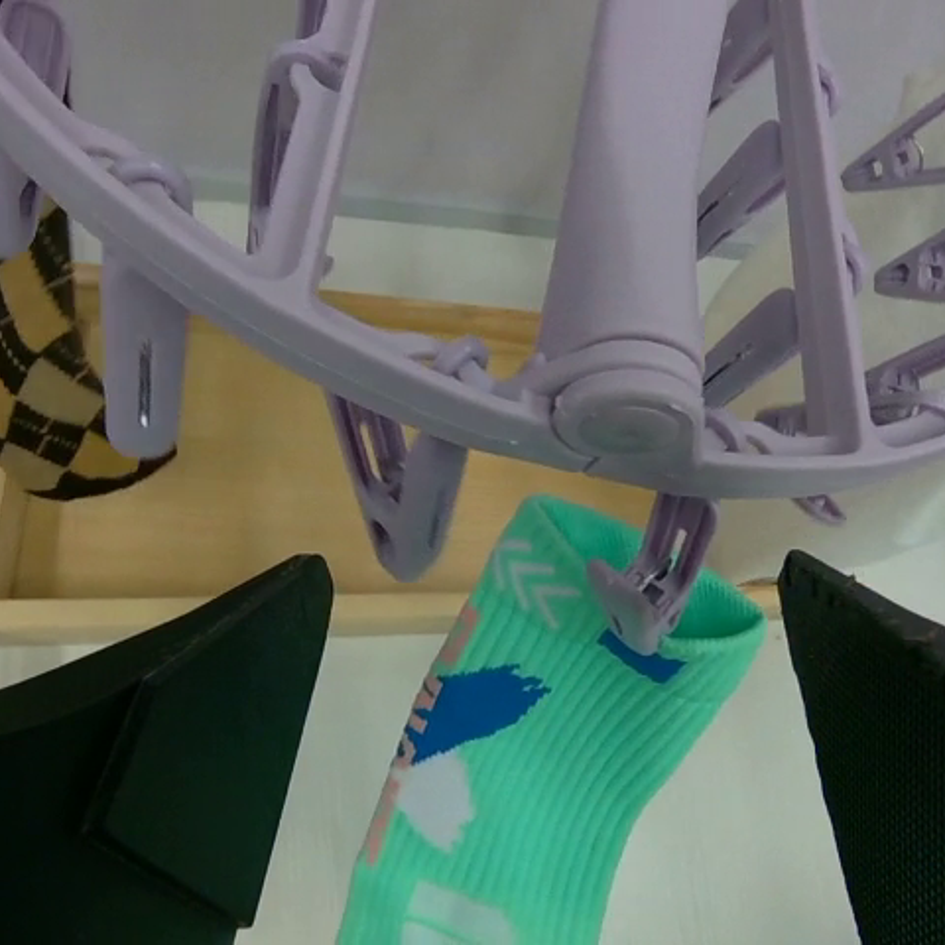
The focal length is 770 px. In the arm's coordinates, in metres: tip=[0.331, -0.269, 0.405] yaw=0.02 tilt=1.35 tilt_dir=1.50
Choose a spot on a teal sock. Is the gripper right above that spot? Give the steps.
Teal sock: at (449, 875)
Spot straight below the gripper: (334, 764)
Gap right in the picture: about 0.019 m
Gap up in the picture: about -0.056 m
Picture right, in the arm's axes = (cos(yaw), sin(yaw)) = (cos(0.02), sin(0.02)) = (1.000, 0.020)
Picture up, in the arm's axes = (-sin(yaw), cos(yaw)) = (-0.020, 1.000)
Move = gap right * picture right + gap up * picture up = 0.019 * (1.000, 0.020) + (-0.056) * (-0.020, 1.000) = (0.020, -0.056) m
Goal = tip + move = (0.331, -0.269) + (0.020, -0.056) = (0.351, -0.325) m
Length of the move = sqrt(0.020^2 + (-0.056)^2) = 0.059 m
Lined up (within 0.02 m)? 0.059 >= 0.02, so no
